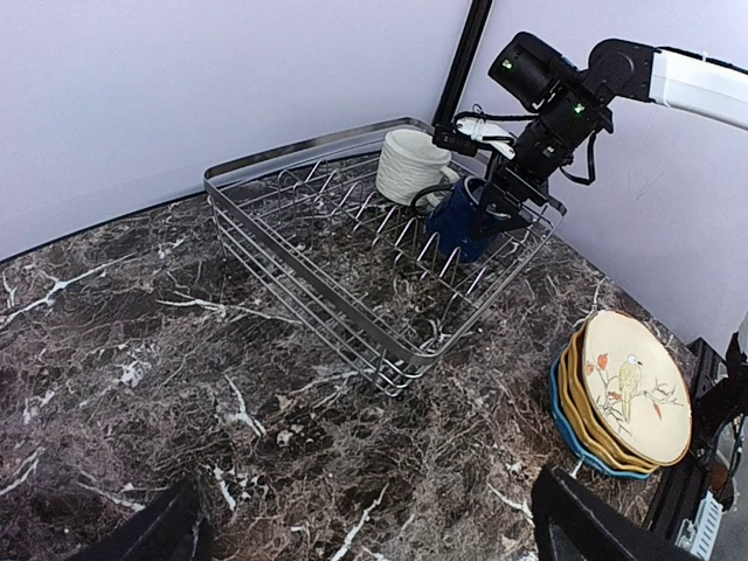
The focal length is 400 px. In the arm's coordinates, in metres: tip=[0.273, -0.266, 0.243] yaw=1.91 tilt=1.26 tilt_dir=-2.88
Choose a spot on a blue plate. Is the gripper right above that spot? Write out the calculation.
Blue plate: at (567, 433)
Going straight down, the gripper lands: below the picture
Gap right in the picture: about 0.260 m
Gap up in the picture: about 0.131 m
Picture right, in the arm's axes = (cos(yaw), sin(yaw)) = (cos(1.91), sin(1.91)) = (-0.333, 0.943)
Picture up, in the arm's axes = (-sin(yaw), cos(yaw)) = (-0.943, -0.333)
Move = gap right * picture right + gap up * picture up = 0.260 * (-0.333, 0.943) + 0.131 * (-0.943, -0.333) = (-0.210, 0.202) m
Goal = tip + move = (0.273, -0.266) + (-0.210, 0.202) = (0.063, -0.064) m
Distance to move = sqrt((-0.210)^2 + 0.202^2) = 0.291 m
Lined up (within 0.02 m)? 0.291 >= 0.02, so no
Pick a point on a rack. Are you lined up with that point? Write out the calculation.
Rack: at (354, 265)
Going straight down, the gripper lands: below the picture
Gap right in the picture: about 0.032 m
Gap up in the picture: about 0.358 m
Picture right, in the arm's axes = (cos(yaw), sin(yaw)) = (cos(1.91), sin(1.91)) = (-0.333, 0.943)
Picture up, in the arm's axes = (-sin(yaw), cos(yaw)) = (-0.943, -0.333)
Move = gap right * picture right + gap up * picture up = 0.032 * (-0.333, 0.943) + 0.358 * (-0.943, -0.333) = (-0.348, -0.089) m
Goal = tip + move = (0.273, -0.266) + (-0.348, -0.089) = (-0.075, -0.355) m
Distance to move = sqrt((-0.348)^2 + (-0.089)^2) = 0.359 m
Lined up (within 0.02 m)? 0.359 >= 0.02, so no
